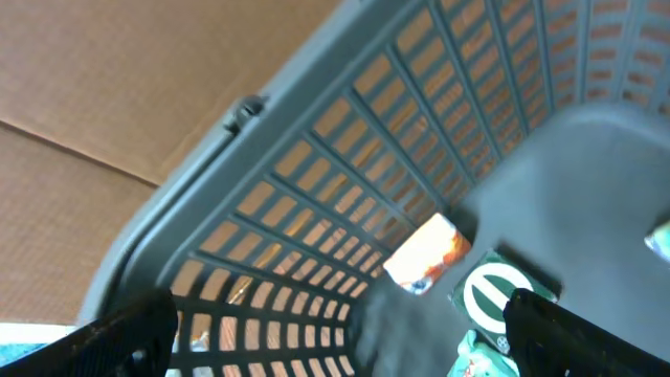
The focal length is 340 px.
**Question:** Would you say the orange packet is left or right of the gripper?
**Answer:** right

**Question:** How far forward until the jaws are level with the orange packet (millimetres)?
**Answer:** 182

